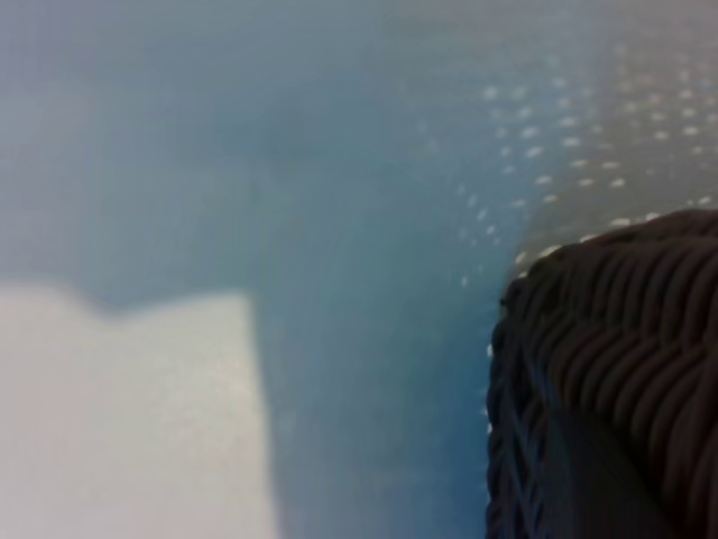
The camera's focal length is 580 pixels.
[request] How far back from the lens is the point at column 330, row 386?
A: 8.1 cm
B: 12.6 cm
C: 19.8 cm
[reply] B
[request] If I'm looking through this camera, how far away is the point at column 453, row 485?
A: 29.0 cm
B: 14.7 cm
[reply] B
[request] Can you measure the point at column 453, row 485 to the point at column 330, row 386?
A: 2.7 cm
B: 4.7 cm
[reply] B
